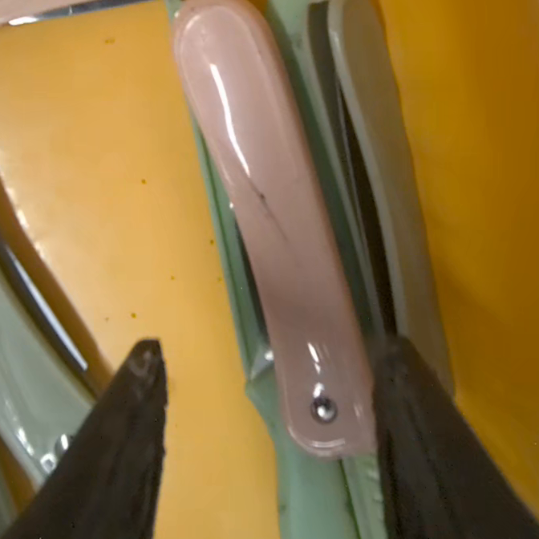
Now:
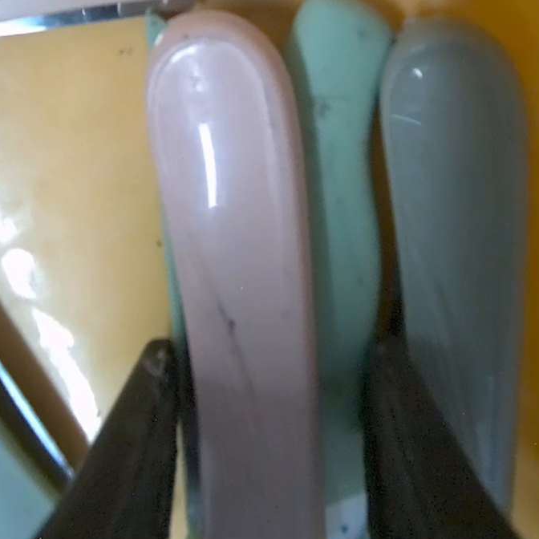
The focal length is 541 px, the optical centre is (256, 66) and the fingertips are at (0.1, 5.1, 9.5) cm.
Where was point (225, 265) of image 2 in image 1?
[249, 158]
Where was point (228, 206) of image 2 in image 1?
[242, 117]
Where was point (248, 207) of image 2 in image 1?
[257, 115]
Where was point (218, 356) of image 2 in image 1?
[258, 221]
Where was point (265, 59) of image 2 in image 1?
[250, 15]
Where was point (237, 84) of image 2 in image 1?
[234, 34]
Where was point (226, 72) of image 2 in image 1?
[224, 27]
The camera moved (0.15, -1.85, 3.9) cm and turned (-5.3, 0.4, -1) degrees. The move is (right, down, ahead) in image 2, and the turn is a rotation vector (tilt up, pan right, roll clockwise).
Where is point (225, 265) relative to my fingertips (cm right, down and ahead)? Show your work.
Match in image 1: (249, 158)
Lens distortion: small
Without the rotation = (249, 158) rotated by (5.3, -0.4, 1) degrees = (244, 107)
Parallax in y = 107 − 265 = -158 px
Pixels from centre = 107 − 66 = 41 px
Depth = (focal length × move down − pixels from centre × move ahead) / parallax = (541 × (-1.85) − 41 × 3.9) / (-158) = (-1000.85 − 159.9) / (-158) = -1160.75 / (-158) = 7.3 cm
Right of the camera ≈ -0.4 cm
Down from the camera ≈ 2.5 cm
From the fingertips = (right, down, depth) − fingertips = (-0.4, 2.5, 7.3) − (0.1, 5.1, 9.5) = (-0.5, -2.6, -2.2) cm
Between the fingers? no
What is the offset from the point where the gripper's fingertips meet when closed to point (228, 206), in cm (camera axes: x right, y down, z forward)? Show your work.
Match in image 1: (242, 117)
Lens distortion: small
Without the rotation = (242, 117) rotated by (5.3, -0.4, 1) degrees = (238, 67)
Parallax in y = 67 − 206 = -139 px
Pixels from centre = 67 − 66 = 1 px
Depth = (focal length × move down − pixels from centre × move ahead) / parallax = (541 × (-1.85) − 1 × 3.9) / (-139) = (-1000.85 − 3.9) / (-139) = -1004.75 / (-139) = 7.2 cm
Right of the camera ≈ -0.4 cm
Down from the camera ≈ 1.7 cm
From the fingertips = (right, down, depth) − fingertips = (-0.4, 1.7, 7.2) − (0.1, 5.1, 9.5) = (-0.5, -3.4, -2.3) cm
Between the fingers? no
